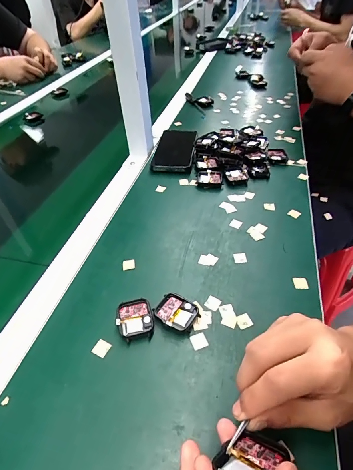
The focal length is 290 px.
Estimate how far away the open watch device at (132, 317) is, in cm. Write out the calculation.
Endpoints: (128, 301), (128, 342)
Real size: about 4.6 cm
Apparent size = 342 - 301 = 41 px
Depth = focal length * real size / apparent size = 290 * 4.6 / 41 = 32.5 cm
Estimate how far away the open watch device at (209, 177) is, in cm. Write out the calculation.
Endpoints: (197, 178), (222, 178)
Real size: about 4.4 cm
Apparent size = 222 - 197 = 25 px
Depth = focal length * real size / apparent size = 290 * 4.4 / 25 = 51.0 cm
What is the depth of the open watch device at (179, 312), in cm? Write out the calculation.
Endpoints: (160, 301), (193, 325)
Real size: about 4.5 cm
Apparent size = sqrt((193 - 160)^2 + (325 - 301)^2) = 41 px
Depth = focal length * real size / apparent size = 290 * 4.5 / 41 = 31.8 cm
